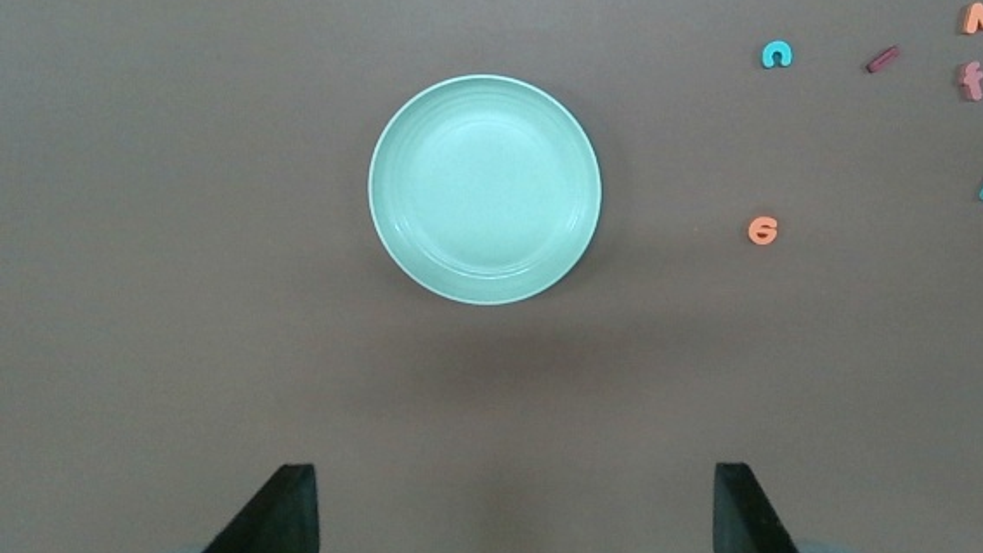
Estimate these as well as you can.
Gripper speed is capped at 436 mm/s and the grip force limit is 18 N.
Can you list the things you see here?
a plate, colourful letter-like pieces, gripper fingers

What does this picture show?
A robot gripper's view of a light turquoise plate on a grey-brown surface, with a few small colourful letter- or number-shaped pieces off to the right.

lateral delta fingertips to the green plate at pixel (488, 191)
Answer in centimeters.
left by 5.4

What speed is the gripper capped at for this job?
436 mm/s

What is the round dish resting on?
a plain grey-brown surface

